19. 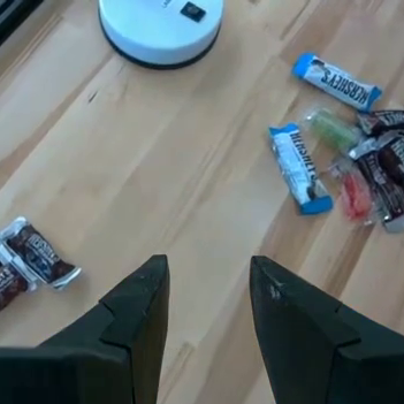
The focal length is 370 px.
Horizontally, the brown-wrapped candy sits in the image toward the left.
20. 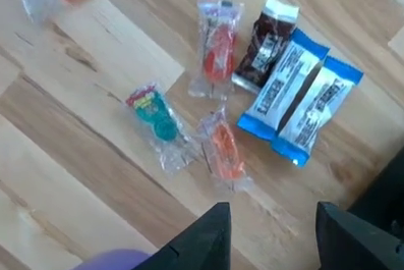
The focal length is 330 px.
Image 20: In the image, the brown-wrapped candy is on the right.
